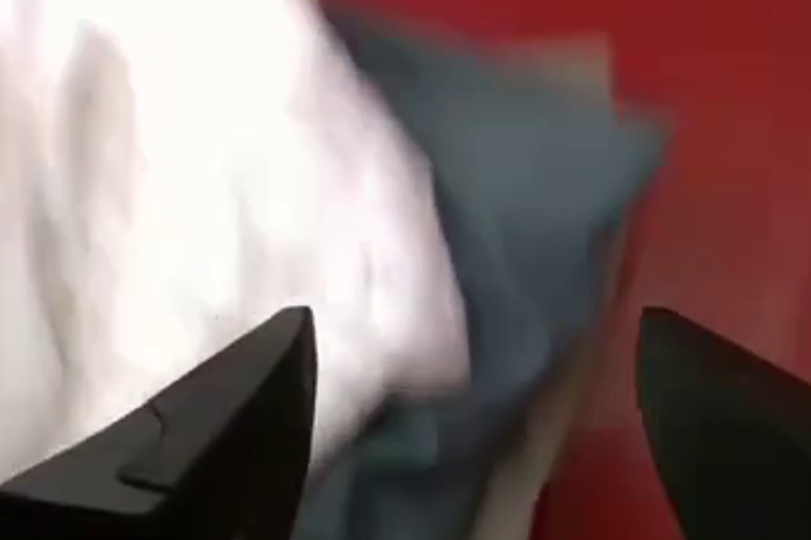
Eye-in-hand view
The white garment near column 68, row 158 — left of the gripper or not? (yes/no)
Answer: Yes.
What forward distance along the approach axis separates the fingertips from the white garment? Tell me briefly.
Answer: Around 8.7 centimetres forward.
